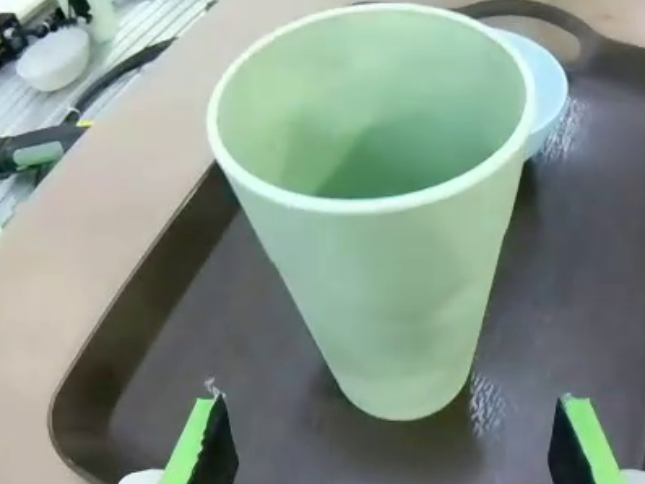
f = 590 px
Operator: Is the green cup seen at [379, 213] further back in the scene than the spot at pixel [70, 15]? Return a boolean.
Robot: False
